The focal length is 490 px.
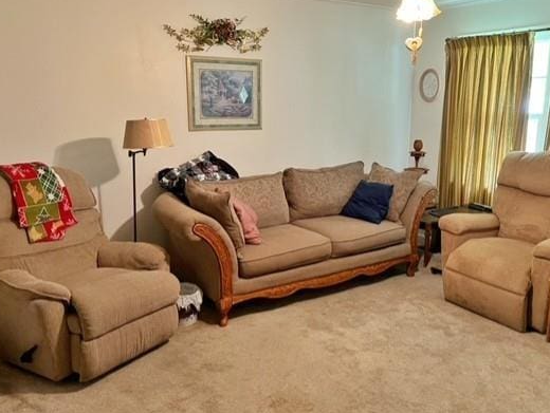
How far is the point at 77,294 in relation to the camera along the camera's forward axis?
102 inches

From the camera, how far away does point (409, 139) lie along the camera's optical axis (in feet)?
18.3

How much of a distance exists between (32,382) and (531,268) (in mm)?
3052

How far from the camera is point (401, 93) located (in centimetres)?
542

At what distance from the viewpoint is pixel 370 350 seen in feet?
9.73

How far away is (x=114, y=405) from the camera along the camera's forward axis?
246 cm

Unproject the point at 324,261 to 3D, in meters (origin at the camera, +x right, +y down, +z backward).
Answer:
(0.37, 0.42, -3.70)

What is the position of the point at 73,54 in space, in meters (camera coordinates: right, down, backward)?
(-1.48, -1.12, -3.59)

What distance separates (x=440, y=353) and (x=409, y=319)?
19.0 inches

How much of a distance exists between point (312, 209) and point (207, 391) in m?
2.05

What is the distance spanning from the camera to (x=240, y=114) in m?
4.37

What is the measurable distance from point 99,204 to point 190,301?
119cm

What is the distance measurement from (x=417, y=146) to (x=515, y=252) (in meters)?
1.98

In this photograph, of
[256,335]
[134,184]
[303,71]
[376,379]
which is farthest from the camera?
[303,71]

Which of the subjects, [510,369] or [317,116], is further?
[317,116]

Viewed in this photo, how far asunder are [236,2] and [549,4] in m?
2.68

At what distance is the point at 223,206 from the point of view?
3.30m

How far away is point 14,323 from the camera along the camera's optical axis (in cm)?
265

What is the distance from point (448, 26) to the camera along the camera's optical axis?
16.3ft

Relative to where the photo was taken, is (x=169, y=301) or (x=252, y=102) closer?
(x=169, y=301)

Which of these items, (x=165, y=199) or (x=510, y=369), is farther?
(x=165, y=199)

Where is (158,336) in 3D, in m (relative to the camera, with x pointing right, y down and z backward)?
(-0.69, 0.77, -2.91)

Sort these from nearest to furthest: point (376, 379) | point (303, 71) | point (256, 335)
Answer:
point (376, 379)
point (256, 335)
point (303, 71)
